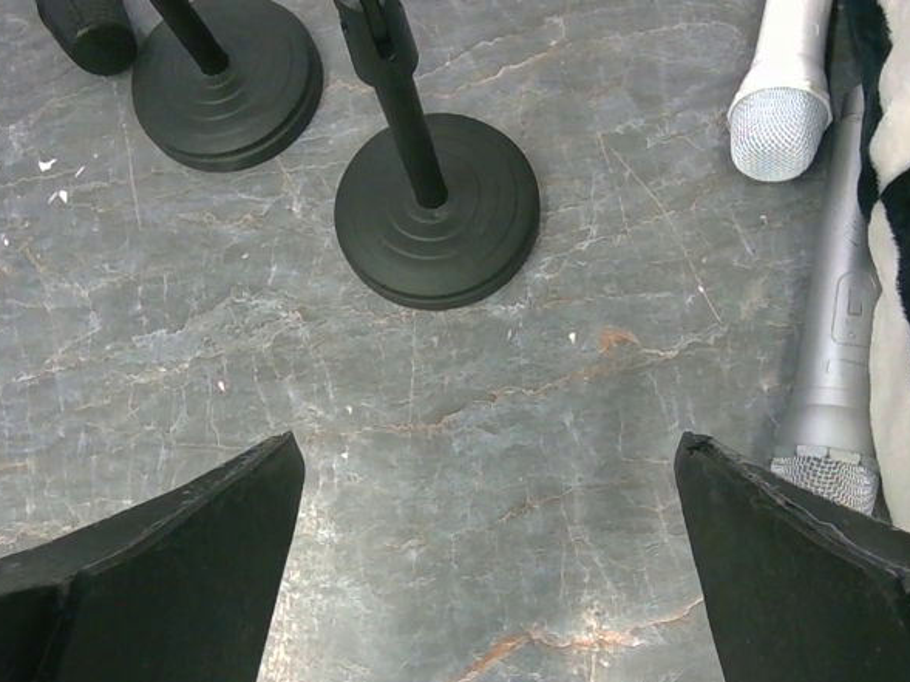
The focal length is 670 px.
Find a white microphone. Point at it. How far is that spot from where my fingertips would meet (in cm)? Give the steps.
Where the fingertips would meet: at (487, 448), depth ~ 15.0 cm
White microphone: at (790, 79), depth ~ 32.4 cm
Ahead = object depth - fingertip depth = 32.4 - 15.0 = 17.4 cm
Right of the fingertips ~ 14.6 cm
Down from the fingertips ~ -16.0 cm
Straight-line distance = sqrt(ahead**2 + right**2 + down**2) = sqrt(17.4**2 + 14.6**2 + (-16.0)**2) = 27.8 cm
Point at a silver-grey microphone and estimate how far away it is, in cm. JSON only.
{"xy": [838, 310], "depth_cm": 31.4}
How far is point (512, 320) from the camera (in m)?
0.356
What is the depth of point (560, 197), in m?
0.369
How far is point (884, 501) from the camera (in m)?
0.288
